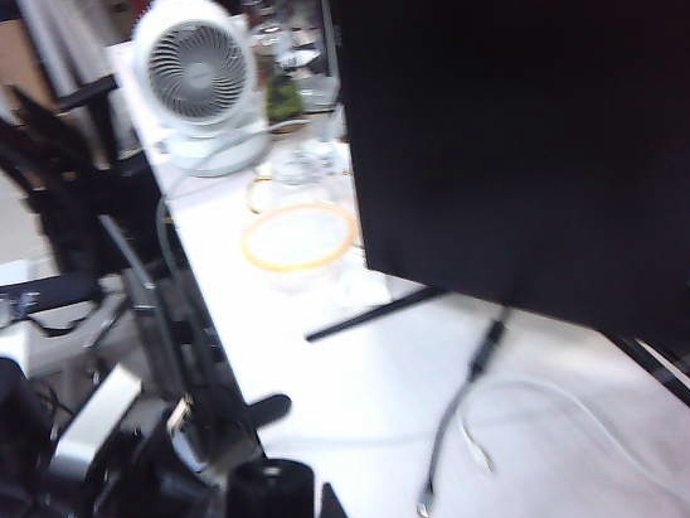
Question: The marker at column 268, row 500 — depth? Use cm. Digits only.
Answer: 8.8

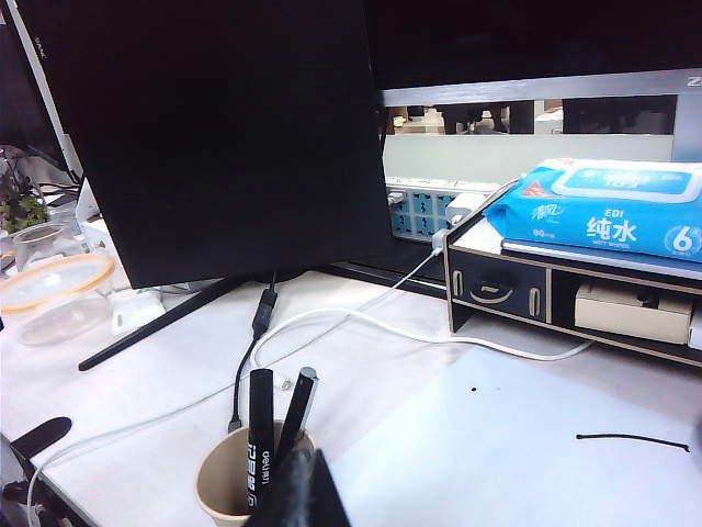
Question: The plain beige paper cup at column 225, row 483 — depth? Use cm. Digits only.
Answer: 32.4

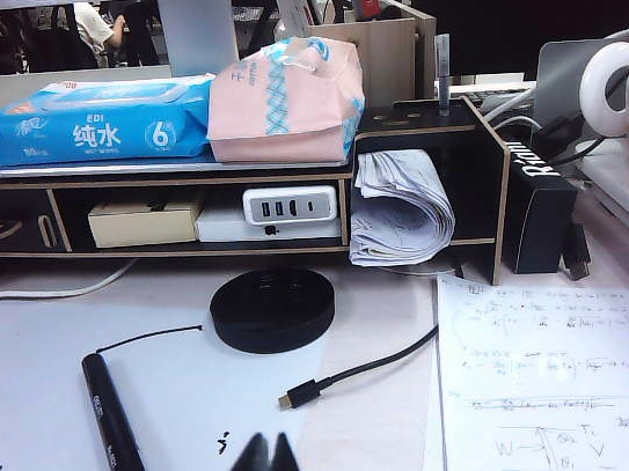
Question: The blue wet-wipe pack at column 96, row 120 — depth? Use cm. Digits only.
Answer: 42.5

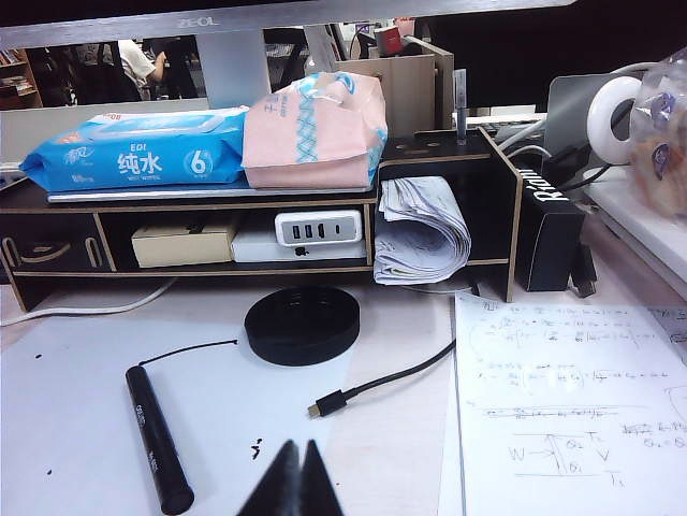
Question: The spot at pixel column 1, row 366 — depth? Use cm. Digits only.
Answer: 41.2

